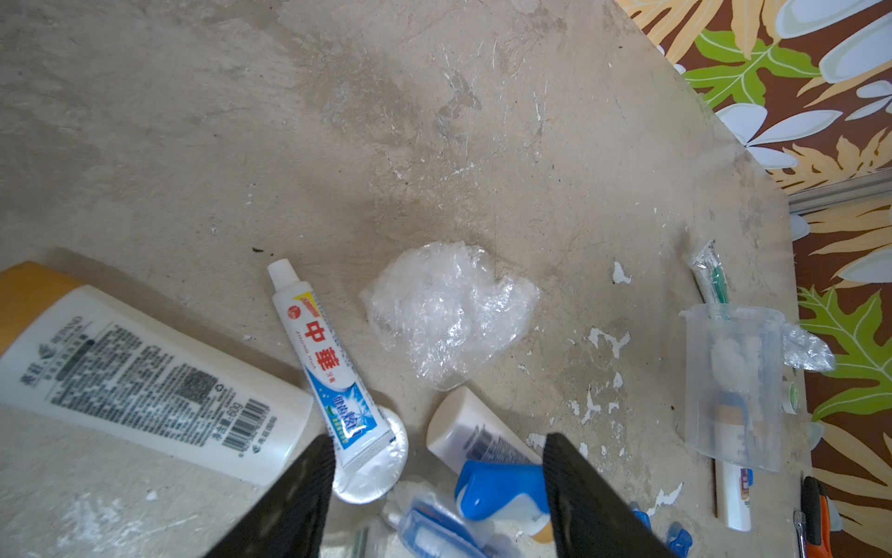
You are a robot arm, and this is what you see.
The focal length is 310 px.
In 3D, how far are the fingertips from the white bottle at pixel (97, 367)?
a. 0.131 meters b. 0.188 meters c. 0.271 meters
a. 0.131 meters

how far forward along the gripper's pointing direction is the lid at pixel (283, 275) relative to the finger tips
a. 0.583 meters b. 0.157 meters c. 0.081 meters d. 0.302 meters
c. 0.081 meters

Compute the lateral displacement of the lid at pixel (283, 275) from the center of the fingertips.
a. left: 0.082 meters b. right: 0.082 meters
a. left: 0.082 meters

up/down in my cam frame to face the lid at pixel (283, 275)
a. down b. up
b. up

